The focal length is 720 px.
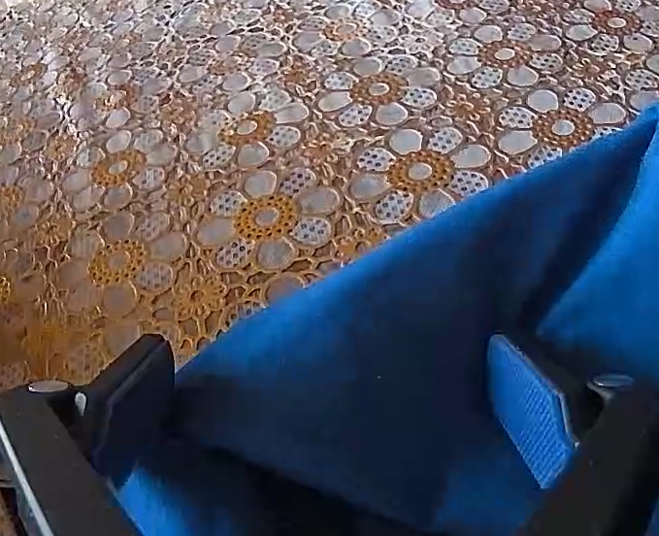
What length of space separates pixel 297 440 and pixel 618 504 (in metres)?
0.07

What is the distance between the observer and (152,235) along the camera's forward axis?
21.6 centimetres

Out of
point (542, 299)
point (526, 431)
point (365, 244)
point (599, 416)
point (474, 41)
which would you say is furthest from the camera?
point (474, 41)

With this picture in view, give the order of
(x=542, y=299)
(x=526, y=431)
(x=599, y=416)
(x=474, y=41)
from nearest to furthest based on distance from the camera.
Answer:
(x=599, y=416)
(x=526, y=431)
(x=542, y=299)
(x=474, y=41)

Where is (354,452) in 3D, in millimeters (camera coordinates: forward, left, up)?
(130, -4, -34)

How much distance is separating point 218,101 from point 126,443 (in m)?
0.17

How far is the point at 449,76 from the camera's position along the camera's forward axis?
238 mm

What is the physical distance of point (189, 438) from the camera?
131mm

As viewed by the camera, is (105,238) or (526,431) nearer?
(526,431)

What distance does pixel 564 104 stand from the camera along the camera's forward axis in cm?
21.7

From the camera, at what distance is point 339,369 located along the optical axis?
0.14 m

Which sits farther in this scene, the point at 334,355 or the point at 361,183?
the point at 361,183

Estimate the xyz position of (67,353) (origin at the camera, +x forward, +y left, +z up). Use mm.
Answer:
(191, 71, -25)

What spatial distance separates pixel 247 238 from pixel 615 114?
11.8cm

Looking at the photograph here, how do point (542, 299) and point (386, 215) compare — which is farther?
point (386, 215)

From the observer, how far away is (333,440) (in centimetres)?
13.0

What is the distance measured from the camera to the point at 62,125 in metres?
0.27

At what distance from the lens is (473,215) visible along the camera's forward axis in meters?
0.15

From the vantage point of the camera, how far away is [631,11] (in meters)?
0.24

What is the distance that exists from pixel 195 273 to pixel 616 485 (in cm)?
14.7

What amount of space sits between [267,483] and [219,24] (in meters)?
0.22

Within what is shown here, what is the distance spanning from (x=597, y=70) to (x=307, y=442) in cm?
16.2

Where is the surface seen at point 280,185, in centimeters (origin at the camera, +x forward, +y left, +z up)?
(21.9, 1.5, 2.5)
